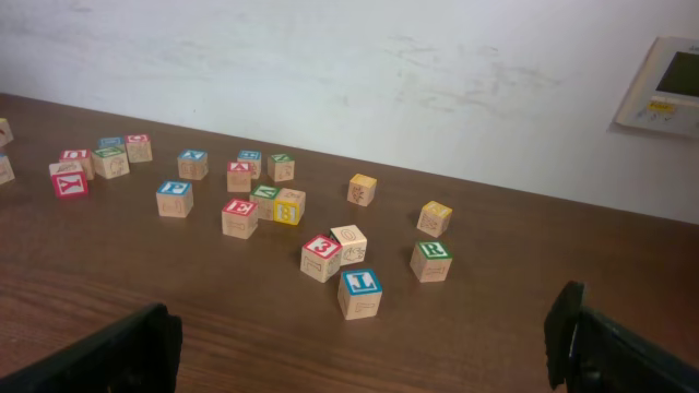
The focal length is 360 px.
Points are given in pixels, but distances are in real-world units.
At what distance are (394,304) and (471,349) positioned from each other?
0.077m

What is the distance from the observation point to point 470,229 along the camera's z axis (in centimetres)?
48.3

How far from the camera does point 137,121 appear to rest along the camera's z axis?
64.1cm

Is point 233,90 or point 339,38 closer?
point 339,38

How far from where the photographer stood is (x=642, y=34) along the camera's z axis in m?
0.481

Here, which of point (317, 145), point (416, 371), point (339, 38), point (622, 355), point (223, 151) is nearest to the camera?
point (622, 355)

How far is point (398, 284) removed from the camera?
0.367m

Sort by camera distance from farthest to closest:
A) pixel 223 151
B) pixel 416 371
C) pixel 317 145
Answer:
pixel 317 145, pixel 223 151, pixel 416 371

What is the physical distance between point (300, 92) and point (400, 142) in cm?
18.8

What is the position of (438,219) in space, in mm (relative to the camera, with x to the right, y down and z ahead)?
(115, 30, 442)

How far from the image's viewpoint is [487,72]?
1.754ft

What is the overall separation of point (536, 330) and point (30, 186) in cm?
58.8

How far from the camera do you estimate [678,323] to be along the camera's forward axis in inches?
14.77

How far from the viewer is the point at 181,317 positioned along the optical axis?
0.293m

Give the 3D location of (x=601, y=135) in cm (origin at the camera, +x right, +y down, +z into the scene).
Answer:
(40.3, -9.5, 55.5)

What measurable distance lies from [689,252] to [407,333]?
492 mm

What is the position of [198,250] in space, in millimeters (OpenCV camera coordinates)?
(-154, 57, 367)

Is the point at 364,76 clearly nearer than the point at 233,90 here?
Yes

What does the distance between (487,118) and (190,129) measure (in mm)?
518

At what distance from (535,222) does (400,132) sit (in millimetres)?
253

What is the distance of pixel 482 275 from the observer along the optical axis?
1.306ft

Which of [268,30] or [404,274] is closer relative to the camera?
[404,274]

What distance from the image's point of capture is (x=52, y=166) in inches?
16.13
